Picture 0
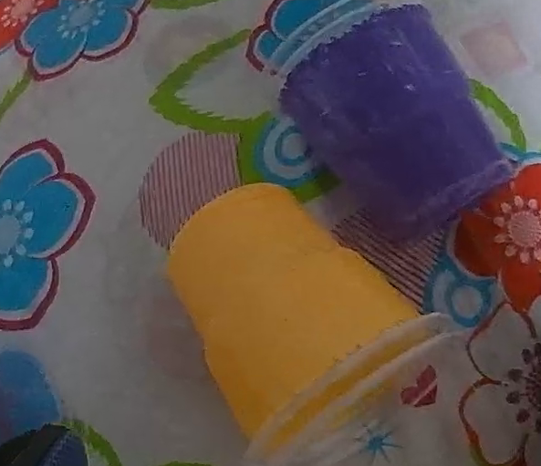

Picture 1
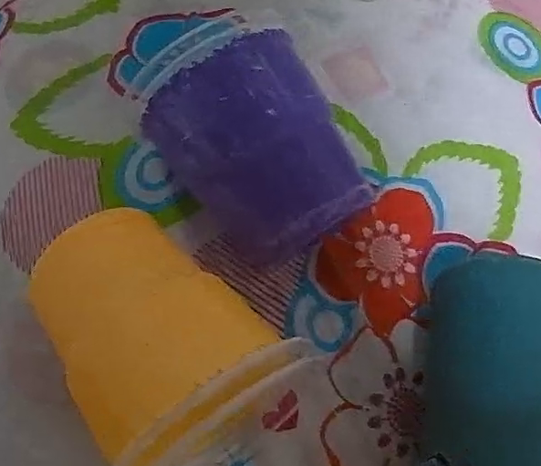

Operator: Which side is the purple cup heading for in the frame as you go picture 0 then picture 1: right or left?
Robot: left
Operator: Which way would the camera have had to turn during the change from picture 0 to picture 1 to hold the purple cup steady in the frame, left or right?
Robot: left
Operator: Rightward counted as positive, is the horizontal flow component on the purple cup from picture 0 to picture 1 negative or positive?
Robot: negative
